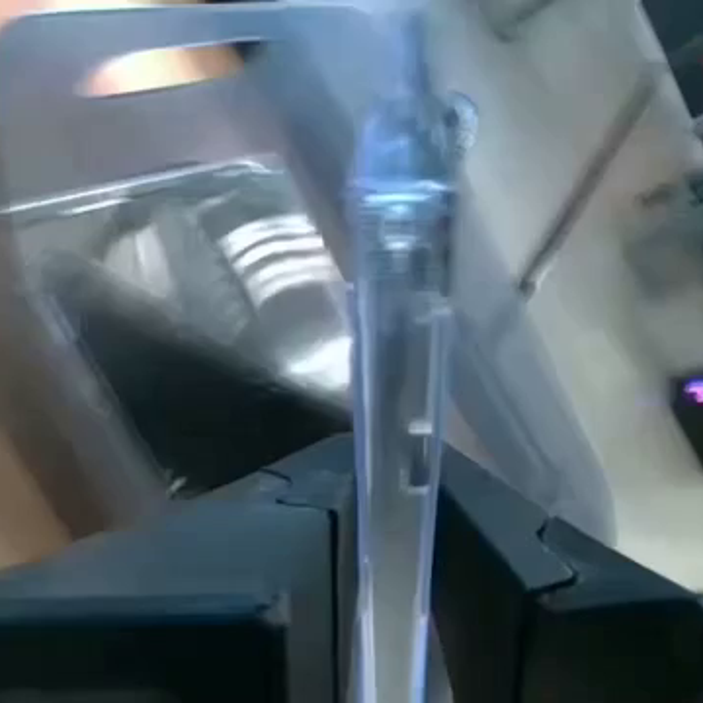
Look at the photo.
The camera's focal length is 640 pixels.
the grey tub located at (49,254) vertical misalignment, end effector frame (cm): 2 up
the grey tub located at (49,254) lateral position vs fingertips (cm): 9 left
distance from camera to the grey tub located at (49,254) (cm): 17
